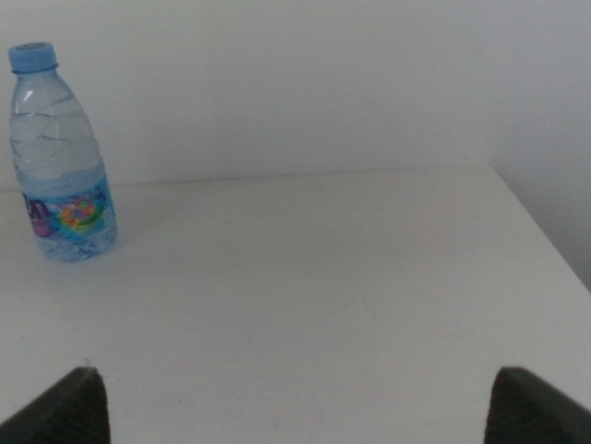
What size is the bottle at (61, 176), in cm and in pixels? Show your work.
Real span ≈ 17.0 cm
Edges: (23, 44), (86, 258)
Span in pixels = √((86 - 23)² + (258 - 44)²) = 223 px
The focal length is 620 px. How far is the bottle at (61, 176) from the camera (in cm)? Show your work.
Depth = focal length · real span / span in pixels = 620 · 17.0 / 223 = 47.3 cm
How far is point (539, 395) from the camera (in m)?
0.101
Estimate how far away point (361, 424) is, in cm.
34.1
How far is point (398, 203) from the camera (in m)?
0.575
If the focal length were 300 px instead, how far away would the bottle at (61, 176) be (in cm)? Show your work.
Depth = focal length · real span / span in pixels = 300 · 17.0 / 223 = 22.9 cm
